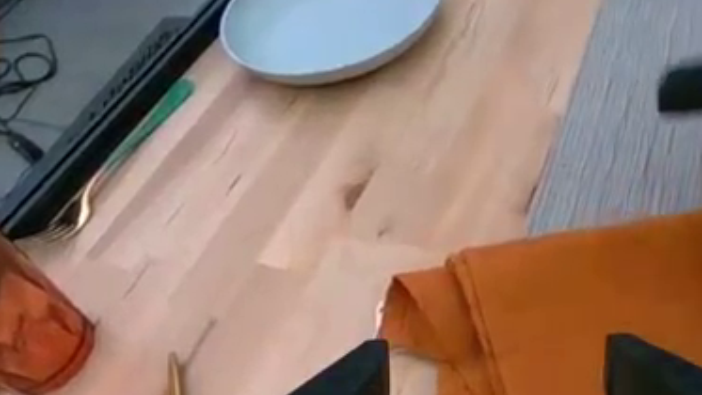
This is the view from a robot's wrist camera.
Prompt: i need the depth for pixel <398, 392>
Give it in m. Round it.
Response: Maybe 0.33 m.

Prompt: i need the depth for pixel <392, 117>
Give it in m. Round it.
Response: Maybe 0.47 m.

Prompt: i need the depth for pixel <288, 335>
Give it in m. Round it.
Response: Maybe 0.37 m.

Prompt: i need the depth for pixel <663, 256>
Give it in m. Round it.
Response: Maybe 0.32 m.

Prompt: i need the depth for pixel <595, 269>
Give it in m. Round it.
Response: Maybe 0.32 m.

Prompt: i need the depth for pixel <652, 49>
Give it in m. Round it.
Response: Maybe 0.45 m.

